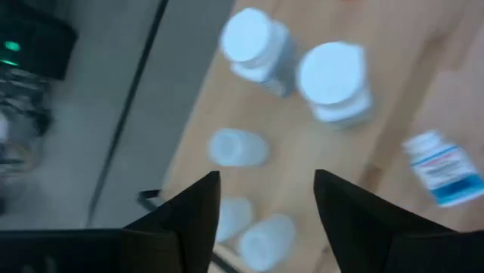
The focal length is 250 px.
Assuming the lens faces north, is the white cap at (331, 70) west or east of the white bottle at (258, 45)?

east

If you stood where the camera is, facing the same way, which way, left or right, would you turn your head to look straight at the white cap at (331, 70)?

right

